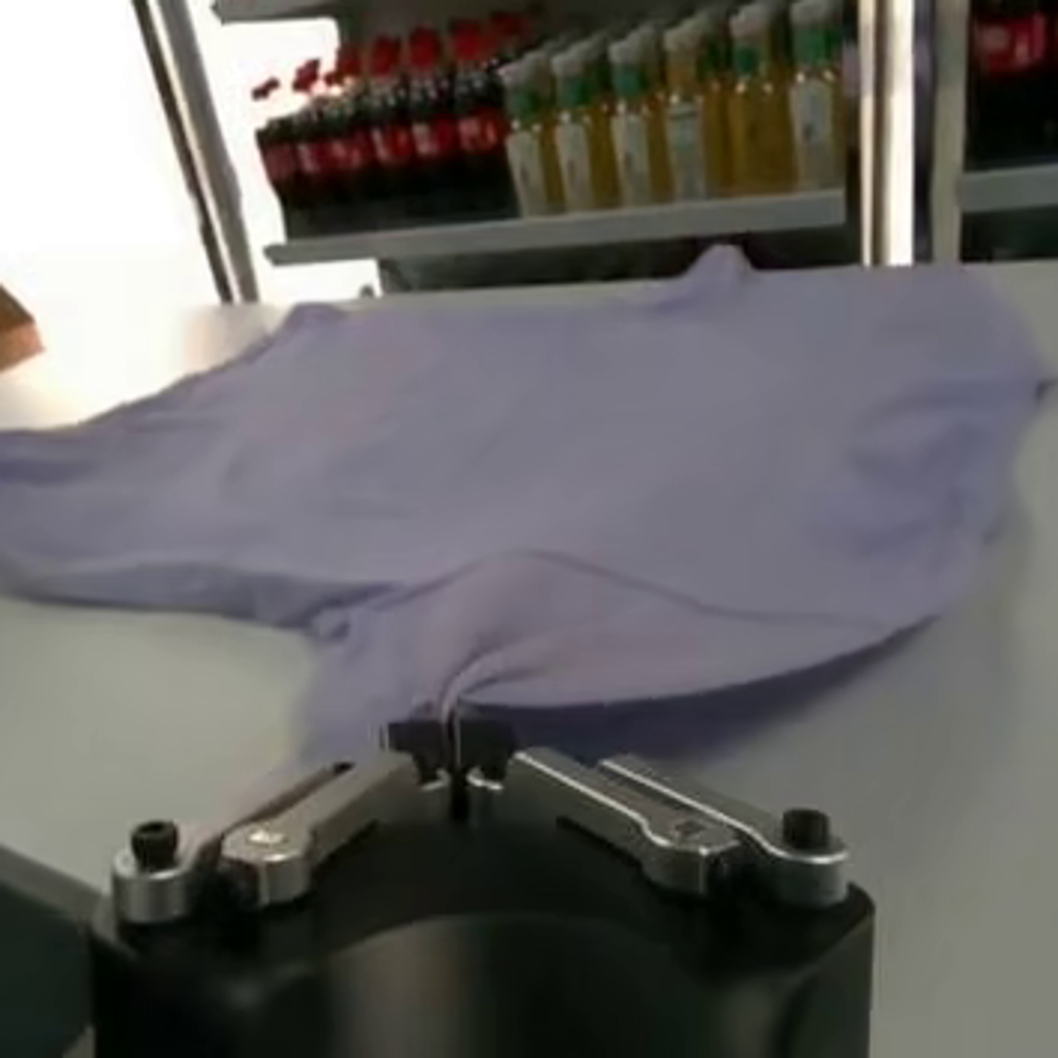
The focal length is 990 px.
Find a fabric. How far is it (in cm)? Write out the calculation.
Location: (602, 497)
Endpoints: (1, 570), (1028, 424)
Apparent size = sqrt((1028 - 1)**2 + (570 - 424)**2) = 1037 px
Physical size ~ 49.5 cm
Depth = focal length * physical size / apparent size = 990 * 49.5 / 1037 = 47.3 cm
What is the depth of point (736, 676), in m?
0.321
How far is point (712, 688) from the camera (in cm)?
32.2
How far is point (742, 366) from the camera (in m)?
0.541
